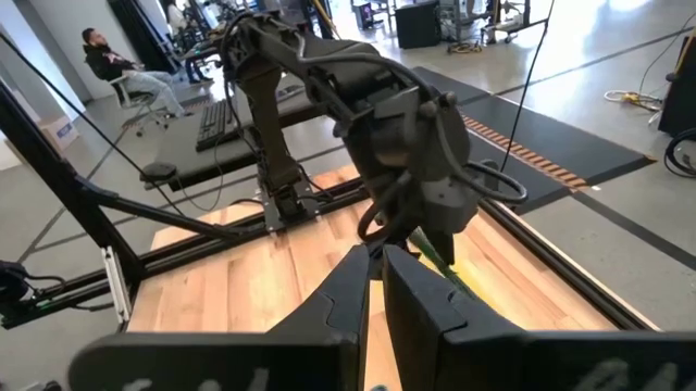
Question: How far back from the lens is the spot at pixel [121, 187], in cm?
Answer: 325.6 centimeters

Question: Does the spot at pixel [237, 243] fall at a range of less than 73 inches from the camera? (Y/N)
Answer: Y

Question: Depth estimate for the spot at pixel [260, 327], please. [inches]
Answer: 23.1 inches

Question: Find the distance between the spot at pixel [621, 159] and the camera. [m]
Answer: 2.125 meters

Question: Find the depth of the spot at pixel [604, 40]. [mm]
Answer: 3774 millimeters

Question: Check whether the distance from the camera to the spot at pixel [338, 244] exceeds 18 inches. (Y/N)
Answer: Y

